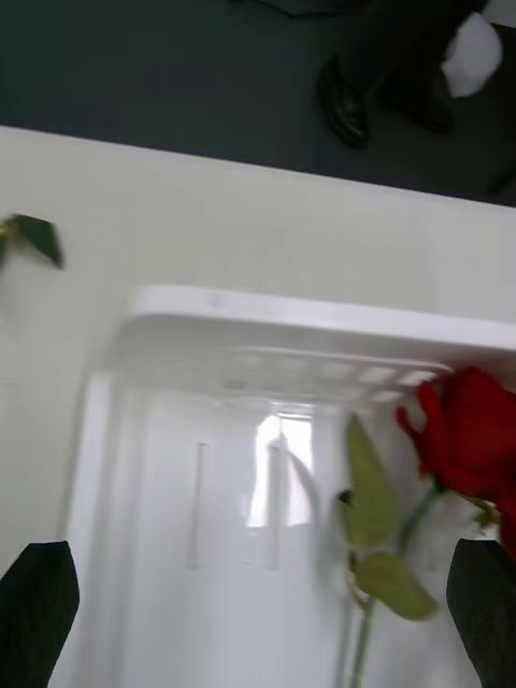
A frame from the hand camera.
Of the two, point (260, 106) and point (175, 183), the one nearest the camera is point (175, 183).
Measured from the camera, the farther of the dark shoe at (344, 102) and point (124, 421) is the dark shoe at (344, 102).
The depth of point (447, 151) is 1404 mm.
Out of point (333, 24) and point (77, 195), closest to the camera is point (77, 195).
